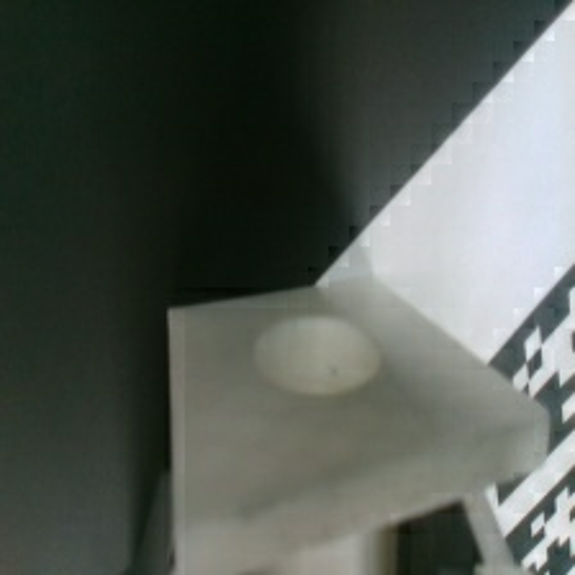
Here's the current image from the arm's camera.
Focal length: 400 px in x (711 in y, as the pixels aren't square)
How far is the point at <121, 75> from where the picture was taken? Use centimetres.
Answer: 8.4cm
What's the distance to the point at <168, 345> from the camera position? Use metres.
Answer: 0.104m
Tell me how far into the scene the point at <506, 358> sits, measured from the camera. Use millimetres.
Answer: 143mm
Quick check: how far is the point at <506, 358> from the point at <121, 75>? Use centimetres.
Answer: 13.1cm
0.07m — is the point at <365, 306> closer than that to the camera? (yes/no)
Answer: No
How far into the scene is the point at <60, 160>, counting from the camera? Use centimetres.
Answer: 8.5cm
